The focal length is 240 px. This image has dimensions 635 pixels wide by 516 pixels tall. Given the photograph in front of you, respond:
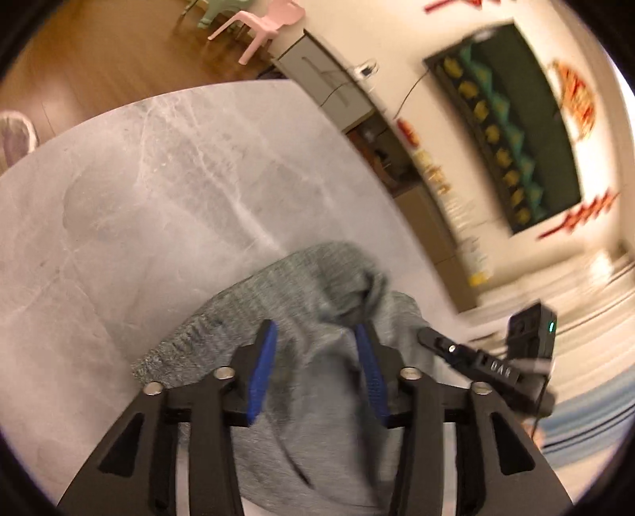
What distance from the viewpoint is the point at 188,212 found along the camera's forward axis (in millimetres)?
157

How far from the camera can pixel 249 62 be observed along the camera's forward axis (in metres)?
1.18

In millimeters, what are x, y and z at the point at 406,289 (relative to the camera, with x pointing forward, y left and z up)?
(397, -158, -46)

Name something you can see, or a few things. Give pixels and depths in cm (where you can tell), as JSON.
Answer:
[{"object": "pink chair", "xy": [274, 15]}, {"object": "dark board", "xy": [512, 127]}, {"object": "pale grey table", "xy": [158, 178], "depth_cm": 14.4}, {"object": "brown floor", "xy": [99, 59]}, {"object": "green chair", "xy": [216, 10]}]

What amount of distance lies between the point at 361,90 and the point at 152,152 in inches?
51.90

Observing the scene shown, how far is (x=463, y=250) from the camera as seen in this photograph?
1686 mm

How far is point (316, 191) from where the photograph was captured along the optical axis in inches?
11.51

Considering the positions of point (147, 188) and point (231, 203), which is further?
point (231, 203)

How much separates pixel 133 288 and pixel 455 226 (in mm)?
1906

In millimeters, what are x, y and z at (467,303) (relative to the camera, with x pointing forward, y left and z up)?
(1727, -1267, -338)

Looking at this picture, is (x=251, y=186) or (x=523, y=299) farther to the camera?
(x=523, y=299)

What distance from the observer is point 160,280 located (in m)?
0.13

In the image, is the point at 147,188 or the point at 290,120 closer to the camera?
the point at 147,188

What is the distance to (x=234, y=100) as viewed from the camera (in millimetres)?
236

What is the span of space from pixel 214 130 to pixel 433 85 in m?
1.63

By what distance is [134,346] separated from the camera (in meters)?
0.10

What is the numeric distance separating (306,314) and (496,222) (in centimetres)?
197.3

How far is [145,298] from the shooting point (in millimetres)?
116
